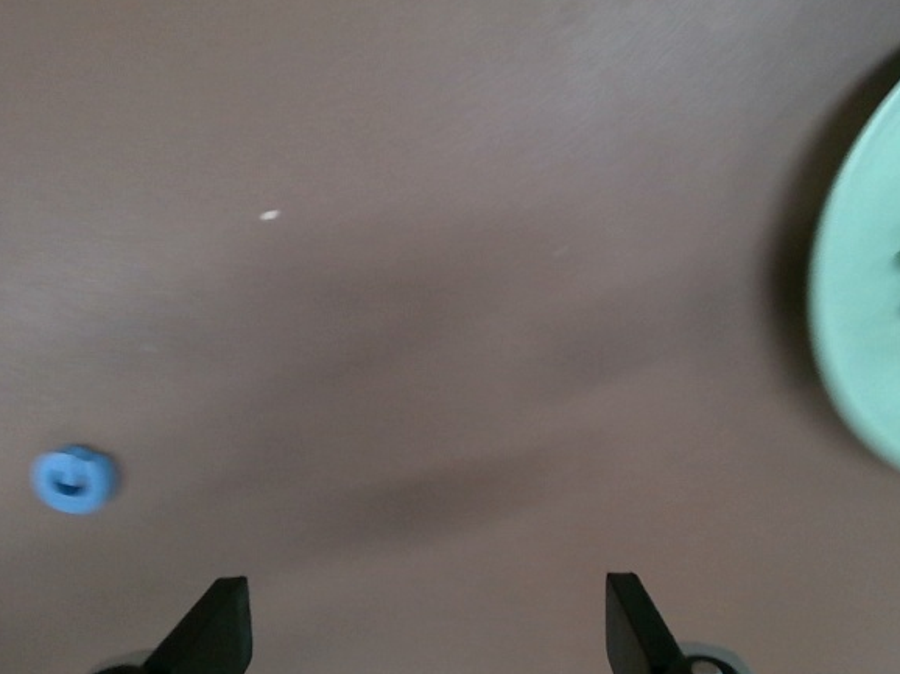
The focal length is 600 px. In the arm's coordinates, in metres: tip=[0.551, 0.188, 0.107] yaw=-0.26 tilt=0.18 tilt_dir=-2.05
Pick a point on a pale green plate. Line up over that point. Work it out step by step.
Pale green plate: at (888, 358)
Where the gripper would land: (450, 428)
Gap right in the image ≈ 0.187 m
Gap up in the image ≈ 0.032 m
Image right, in the arm's axes = (cos(yaw), sin(yaw)) = (cos(-0.26), sin(-0.26)) = (0.966, -0.257)
Image up, in the arm's axes = (-sin(yaw), cos(yaw)) = (0.257, 0.966)
Move = gap right · image right + gap up · image up = 0.187 · (0.966, -0.257) + 0.032 · (0.257, 0.966) = (0.189, -0.017) m
Target = tip + move = (0.551, 0.188) + (0.189, -0.017) = (0.740, 0.171) m
Distance to move = √(0.189² + (-0.017)²) = 0.190 m
Lined up to begin with (within 0.02 m)? 0.190 ≥ 0.02, so no
